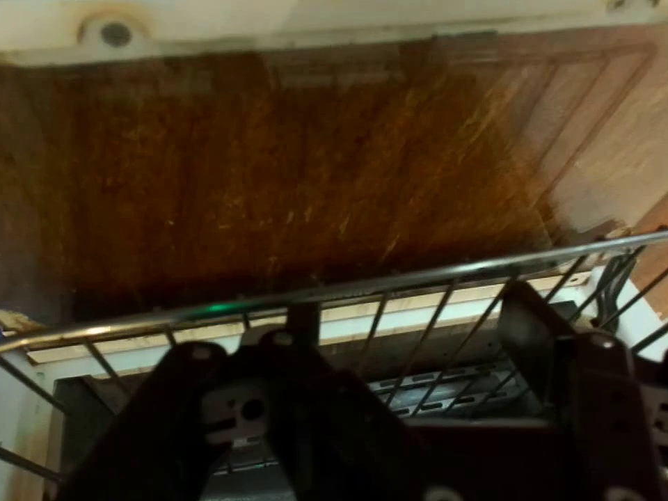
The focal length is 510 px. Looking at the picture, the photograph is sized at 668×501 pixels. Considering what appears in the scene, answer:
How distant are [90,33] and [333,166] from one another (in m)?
0.117

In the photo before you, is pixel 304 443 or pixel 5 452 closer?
pixel 304 443

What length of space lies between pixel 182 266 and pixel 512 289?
6.01 inches

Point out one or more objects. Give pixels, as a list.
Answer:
- wire rack [218,306]

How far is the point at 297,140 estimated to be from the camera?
19.5 cm

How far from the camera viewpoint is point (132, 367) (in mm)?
249

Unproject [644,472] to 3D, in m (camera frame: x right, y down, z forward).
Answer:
(0.045, 0.032, 0.075)

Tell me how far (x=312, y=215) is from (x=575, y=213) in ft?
0.477

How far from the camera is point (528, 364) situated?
0.145 m

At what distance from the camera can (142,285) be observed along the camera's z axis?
0.247m

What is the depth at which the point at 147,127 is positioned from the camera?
0.572 feet

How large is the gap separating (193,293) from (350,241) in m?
0.086

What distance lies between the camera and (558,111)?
0.211 metres

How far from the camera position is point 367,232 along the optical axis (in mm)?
252

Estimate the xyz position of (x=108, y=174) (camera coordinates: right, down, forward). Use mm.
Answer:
(-84, -29, 188)

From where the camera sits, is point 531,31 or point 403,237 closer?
point 531,31

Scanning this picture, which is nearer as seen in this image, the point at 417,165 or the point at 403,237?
the point at 417,165

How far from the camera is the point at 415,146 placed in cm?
21.1
